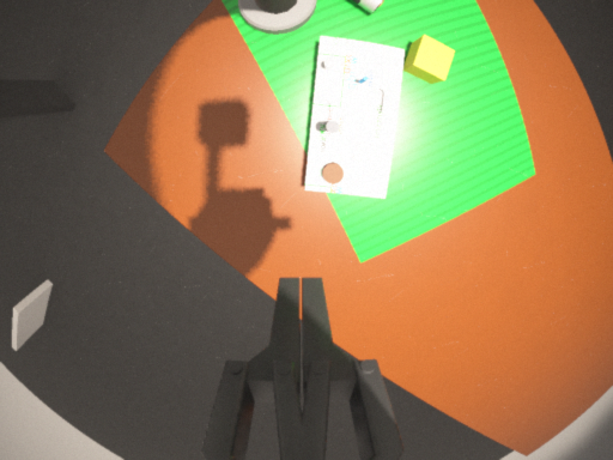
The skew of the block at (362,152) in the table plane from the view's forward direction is 5°.
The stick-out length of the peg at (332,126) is 0.048 meters.
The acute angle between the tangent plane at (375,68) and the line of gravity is 90°.
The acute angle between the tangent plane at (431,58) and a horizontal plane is 0°.
